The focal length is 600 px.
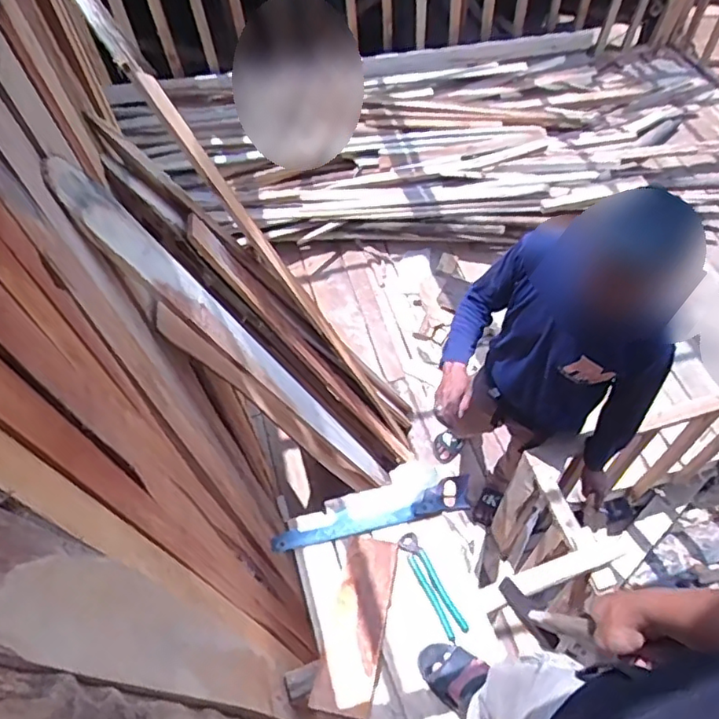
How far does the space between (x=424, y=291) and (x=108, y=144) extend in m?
1.893

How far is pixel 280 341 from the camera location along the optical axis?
1.533 meters

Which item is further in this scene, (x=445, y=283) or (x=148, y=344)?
(x=445, y=283)

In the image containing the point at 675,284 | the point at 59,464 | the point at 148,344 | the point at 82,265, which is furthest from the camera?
the point at 675,284

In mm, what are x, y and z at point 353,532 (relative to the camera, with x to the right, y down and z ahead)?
(-13, 419, 1449)

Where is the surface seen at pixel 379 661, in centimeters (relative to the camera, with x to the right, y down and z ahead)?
(4.2, 63.8, 126.5)

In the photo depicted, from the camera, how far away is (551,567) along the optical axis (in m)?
1.430

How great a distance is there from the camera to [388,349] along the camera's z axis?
8.875 ft

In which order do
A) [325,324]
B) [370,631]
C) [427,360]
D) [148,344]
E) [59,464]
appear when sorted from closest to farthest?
[59,464]
[148,344]
[370,631]
[325,324]
[427,360]

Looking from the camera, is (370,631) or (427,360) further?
(427,360)

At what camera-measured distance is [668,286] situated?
3.884 ft

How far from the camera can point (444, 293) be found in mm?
2799

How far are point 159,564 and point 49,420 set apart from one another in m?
0.278

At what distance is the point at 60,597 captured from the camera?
1.643 ft

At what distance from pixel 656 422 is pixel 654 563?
116.3cm

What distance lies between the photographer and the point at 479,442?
2324mm

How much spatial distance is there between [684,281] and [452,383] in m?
0.505

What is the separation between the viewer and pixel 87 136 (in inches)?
40.04

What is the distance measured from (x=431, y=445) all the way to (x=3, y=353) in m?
2.071

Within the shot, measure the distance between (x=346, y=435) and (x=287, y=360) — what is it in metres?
0.340

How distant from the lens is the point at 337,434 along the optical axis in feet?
5.655

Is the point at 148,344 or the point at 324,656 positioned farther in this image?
the point at 324,656

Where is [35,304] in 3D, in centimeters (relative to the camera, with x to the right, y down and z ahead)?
(-32.7, -5.6, 61.0)
